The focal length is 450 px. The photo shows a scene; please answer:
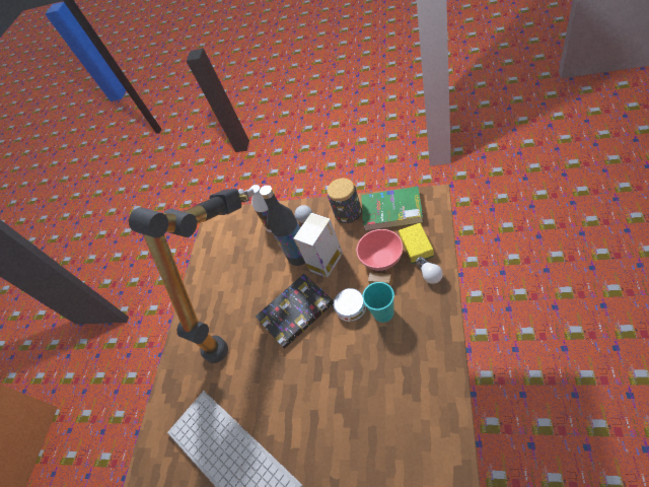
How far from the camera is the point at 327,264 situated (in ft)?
4.201

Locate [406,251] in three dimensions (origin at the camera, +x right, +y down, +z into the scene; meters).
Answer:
(0.232, 0.022, 1.293)

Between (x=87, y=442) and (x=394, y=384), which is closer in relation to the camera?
(x=394, y=384)

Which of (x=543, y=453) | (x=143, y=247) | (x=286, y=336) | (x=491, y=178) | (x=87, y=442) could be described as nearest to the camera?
(x=286, y=336)

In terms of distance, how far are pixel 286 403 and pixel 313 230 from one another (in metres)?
0.442

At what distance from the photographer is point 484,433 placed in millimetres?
1744

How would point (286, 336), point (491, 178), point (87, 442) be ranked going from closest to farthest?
point (286, 336)
point (87, 442)
point (491, 178)

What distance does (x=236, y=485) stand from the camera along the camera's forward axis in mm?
1030

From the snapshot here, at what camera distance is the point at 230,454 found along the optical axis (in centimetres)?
107.4

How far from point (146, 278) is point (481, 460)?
76.81 inches

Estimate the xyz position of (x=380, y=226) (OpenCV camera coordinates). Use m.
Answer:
(0.168, -0.050, 1.358)

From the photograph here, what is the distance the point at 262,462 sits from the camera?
104.6 centimetres

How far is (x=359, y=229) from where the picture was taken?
138.2 centimetres

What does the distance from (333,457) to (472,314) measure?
119.5 centimetres

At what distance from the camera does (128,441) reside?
6.807ft

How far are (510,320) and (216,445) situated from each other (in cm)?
138.9

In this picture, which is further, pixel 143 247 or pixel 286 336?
pixel 143 247

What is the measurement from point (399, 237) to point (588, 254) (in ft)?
4.158

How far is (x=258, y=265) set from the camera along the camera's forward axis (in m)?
1.398

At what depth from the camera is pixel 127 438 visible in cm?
208.4

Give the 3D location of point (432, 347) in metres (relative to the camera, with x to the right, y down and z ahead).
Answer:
(0.266, 0.256, 1.120)

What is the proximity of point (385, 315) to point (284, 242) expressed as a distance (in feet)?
1.128

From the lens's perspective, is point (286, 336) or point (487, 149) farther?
point (487, 149)
